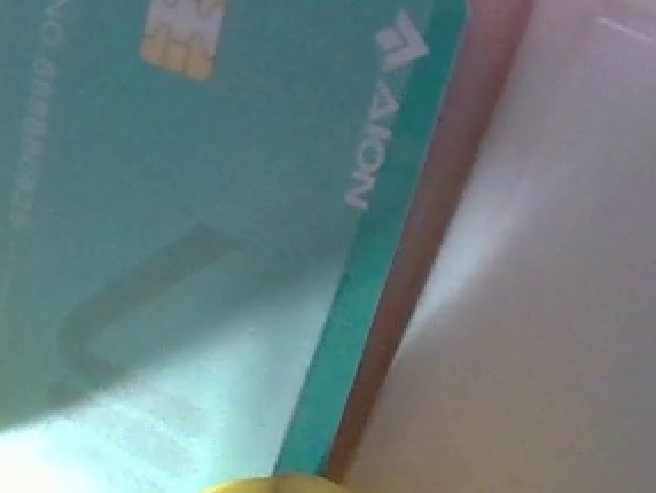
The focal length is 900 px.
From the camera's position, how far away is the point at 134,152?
0.306 feet

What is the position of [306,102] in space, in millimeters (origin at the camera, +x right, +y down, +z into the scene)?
(-2, -14, 85)

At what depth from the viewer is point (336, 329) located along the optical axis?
0.09m

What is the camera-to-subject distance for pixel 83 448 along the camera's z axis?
10.5 cm

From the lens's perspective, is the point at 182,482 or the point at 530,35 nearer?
the point at 530,35

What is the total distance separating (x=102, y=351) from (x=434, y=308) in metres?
0.04

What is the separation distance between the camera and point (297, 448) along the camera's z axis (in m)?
0.09

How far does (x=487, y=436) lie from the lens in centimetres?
8.8

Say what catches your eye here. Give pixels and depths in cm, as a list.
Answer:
- card (164, 198): 9.3 cm

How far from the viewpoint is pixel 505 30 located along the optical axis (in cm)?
8.0

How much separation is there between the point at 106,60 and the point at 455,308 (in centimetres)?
4.4

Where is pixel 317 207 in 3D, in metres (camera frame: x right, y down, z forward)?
(-0.001, -0.004, 0.086)

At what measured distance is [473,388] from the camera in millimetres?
88

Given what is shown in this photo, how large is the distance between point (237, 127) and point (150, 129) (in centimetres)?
1.0

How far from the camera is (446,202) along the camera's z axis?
85 millimetres
